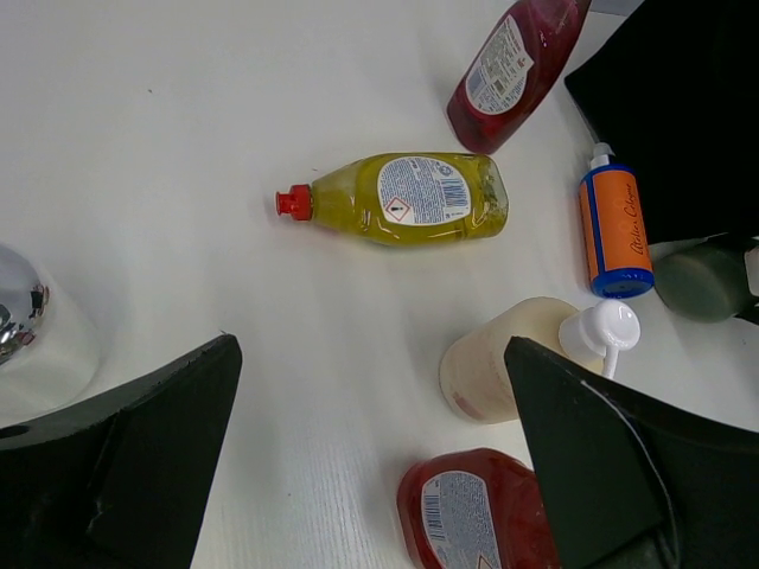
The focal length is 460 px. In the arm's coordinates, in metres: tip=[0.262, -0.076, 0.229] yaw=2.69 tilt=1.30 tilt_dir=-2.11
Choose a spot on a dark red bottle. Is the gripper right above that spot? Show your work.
Dark red bottle: pixel (517, 65)
Spot straight below the gripper: (290, 430)
Offset right in the image ≈ 0.162 m
Offset up in the image ≈ 0.311 m
Image right, in the arm's axes = (cos(yaw), sin(yaw)) = (cos(2.69), sin(2.69)) = (-0.900, 0.436)
Image up, in the arm's axes = (-sin(yaw), cos(yaw)) = (-0.436, -0.900)
Move = offset right × image right + offset up × image up = 0.162 × (-0.900, 0.436) + 0.311 × (-0.436, -0.900) = (-0.281, -0.209) m
New position = tip + move = (0.262, -0.076) + (-0.281, -0.209) = (-0.019, -0.285) m
Length of the move = √((-0.281)² + (-0.209)²) = 0.350 m
Lined up (within 0.02 m)? 0.350 ≥ 0.02, so no
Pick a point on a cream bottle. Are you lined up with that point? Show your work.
Cream bottle: pixel (586, 337)
Spot straight below the gripper: (290, 430)
Offset right in the image ≈ 0.144 m
Offset up in the image ≈ 0.040 m
Image right, in the arm's axes = (cos(yaw), sin(yaw)) = (cos(2.69), sin(2.69)) = (-0.900, 0.436)
Image up, in the arm's axes = (-sin(yaw), cos(yaw)) = (-0.436, -0.900)
Move = offset right × image right + offset up × image up = 0.144 × (-0.900, 0.436) + 0.040 × (-0.436, -0.900) = (-0.147, 0.027) m
New position = tip + move = (0.262, -0.076) + (-0.147, 0.027) = (0.115, -0.049) m
Length of the move = √((-0.147)² + 0.027²) = 0.149 m
Lined up (within 0.02 m)? 0.149 ≥ 0.02, so no
